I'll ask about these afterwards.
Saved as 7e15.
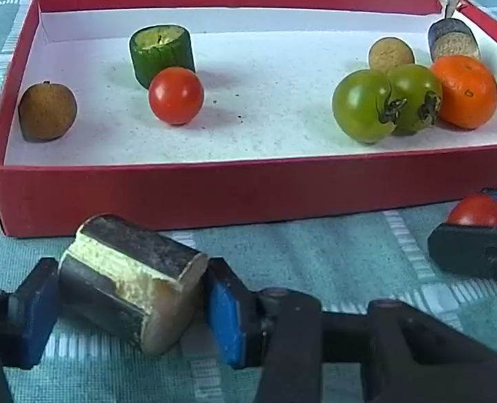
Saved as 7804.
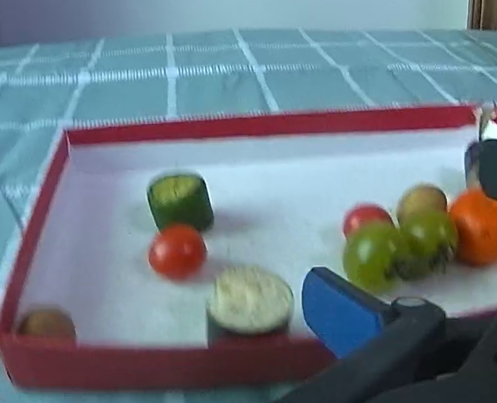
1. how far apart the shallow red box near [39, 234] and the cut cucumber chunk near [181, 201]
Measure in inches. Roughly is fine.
3
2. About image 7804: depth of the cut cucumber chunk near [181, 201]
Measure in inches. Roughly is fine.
10
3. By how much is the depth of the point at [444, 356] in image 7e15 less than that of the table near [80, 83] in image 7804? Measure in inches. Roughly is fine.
16
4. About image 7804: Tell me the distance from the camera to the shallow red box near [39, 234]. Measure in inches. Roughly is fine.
10
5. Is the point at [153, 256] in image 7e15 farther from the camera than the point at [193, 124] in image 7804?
no
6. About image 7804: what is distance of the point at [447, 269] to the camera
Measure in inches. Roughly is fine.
10
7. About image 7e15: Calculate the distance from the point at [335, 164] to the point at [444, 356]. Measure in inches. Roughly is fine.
4
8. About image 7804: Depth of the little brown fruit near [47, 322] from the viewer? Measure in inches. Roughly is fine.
8
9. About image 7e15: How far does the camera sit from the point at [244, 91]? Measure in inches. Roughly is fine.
11
